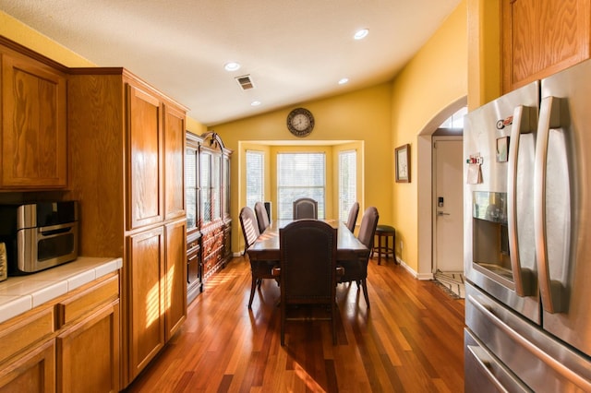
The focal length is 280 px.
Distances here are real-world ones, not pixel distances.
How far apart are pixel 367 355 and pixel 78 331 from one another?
1941 millimetres

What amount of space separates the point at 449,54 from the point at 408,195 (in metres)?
2.01

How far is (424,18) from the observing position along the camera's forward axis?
118 inches

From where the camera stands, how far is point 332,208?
19.9 ft

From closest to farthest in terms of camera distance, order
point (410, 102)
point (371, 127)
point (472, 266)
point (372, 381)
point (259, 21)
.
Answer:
1. point (472, 266)
2. point (372, 381)
3. point (259, 21)
4. point (410, 102)
5. point (371, 127)

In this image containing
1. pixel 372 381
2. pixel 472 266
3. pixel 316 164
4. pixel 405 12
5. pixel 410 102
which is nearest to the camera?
pixel 472 266

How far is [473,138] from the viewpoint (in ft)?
4.31

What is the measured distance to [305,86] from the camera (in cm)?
418

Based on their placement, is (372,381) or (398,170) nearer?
(372,381)

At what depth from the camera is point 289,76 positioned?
361 cm

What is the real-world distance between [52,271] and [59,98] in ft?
3.29

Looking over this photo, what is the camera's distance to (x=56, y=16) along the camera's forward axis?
1.76 meters

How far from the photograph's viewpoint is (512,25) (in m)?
1.36

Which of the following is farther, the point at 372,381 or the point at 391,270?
the point at 391,270

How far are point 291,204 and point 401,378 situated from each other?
4.38 metres

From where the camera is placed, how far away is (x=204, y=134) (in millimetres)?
3832

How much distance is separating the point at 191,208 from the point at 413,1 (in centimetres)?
324

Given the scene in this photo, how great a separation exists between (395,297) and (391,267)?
4.24 feet

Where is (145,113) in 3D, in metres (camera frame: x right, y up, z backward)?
(-1.05, 0.58, -1.92)

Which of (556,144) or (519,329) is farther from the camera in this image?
(519,329)

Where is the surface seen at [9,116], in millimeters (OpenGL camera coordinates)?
(-1415, 395, -1362)

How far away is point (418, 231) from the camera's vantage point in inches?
157

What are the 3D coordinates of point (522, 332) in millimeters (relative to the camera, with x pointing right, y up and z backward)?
(826, -496, -1003)
